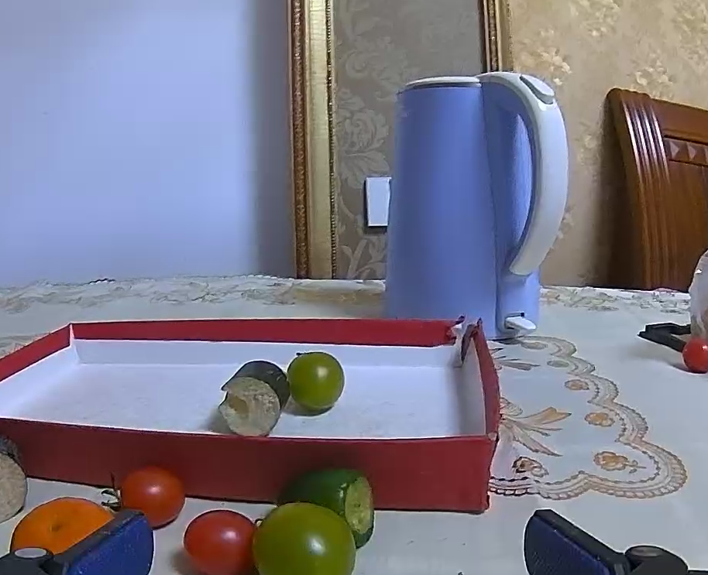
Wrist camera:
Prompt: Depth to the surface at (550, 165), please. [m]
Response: About 0.422 metres.

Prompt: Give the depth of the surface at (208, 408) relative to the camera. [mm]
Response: About 340 millimetres.

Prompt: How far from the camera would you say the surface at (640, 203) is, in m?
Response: About 1.018 metres.

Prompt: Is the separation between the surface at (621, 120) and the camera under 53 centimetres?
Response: No.

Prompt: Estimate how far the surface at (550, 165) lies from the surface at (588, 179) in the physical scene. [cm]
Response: About 78.2 centimetres.

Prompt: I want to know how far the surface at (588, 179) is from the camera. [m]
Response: About 1.117 metres.

